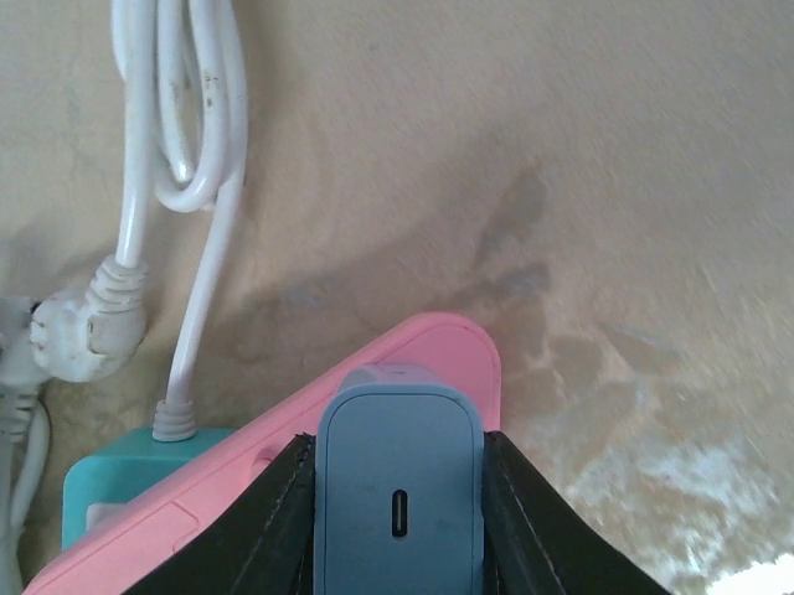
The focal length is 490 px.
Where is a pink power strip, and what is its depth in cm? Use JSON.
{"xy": [428, 353], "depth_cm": 13.0}
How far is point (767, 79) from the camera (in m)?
0.130
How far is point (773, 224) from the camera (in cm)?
12.9
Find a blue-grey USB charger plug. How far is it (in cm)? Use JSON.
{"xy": [397, 497], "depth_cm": 7.9}
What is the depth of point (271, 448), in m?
0.118
